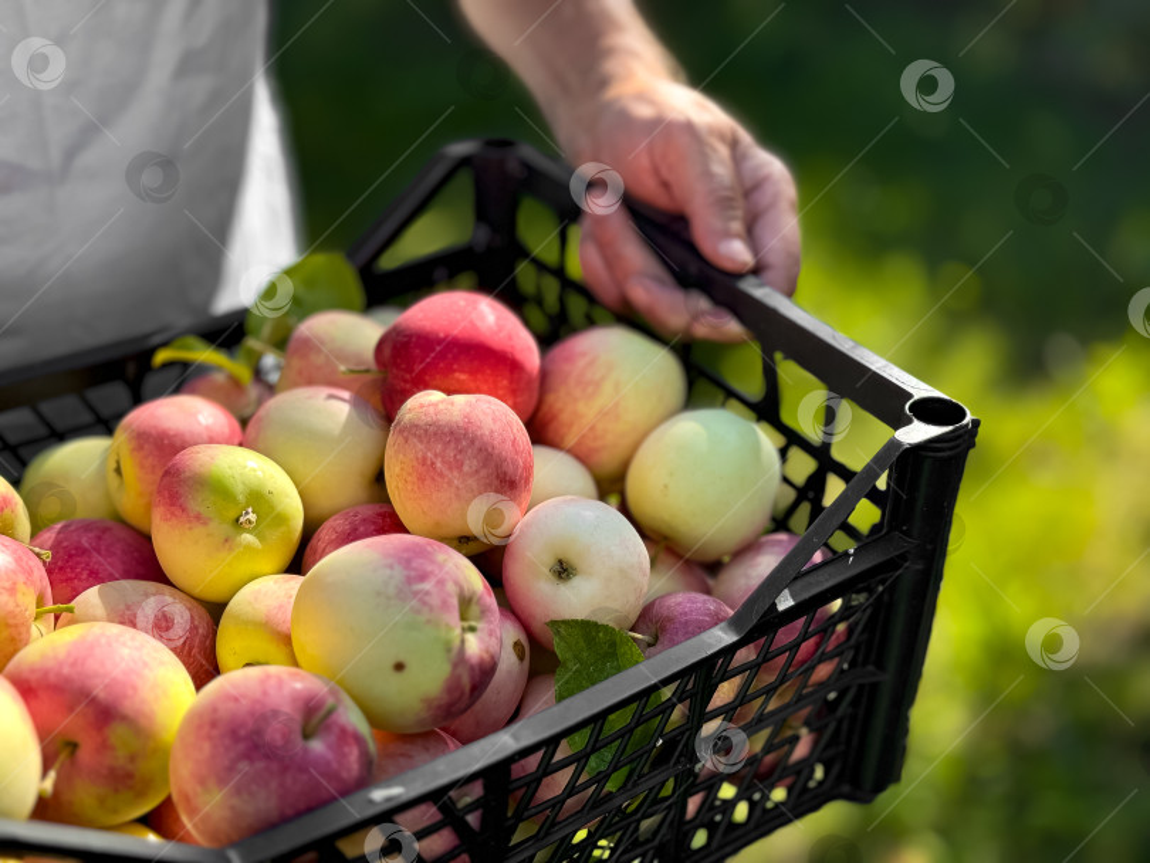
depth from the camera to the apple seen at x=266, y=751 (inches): 20.4
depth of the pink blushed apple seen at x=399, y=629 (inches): 22.1
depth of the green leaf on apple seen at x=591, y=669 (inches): 23.2
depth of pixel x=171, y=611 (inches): 24.5
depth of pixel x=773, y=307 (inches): 26.7
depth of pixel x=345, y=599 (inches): 22.2
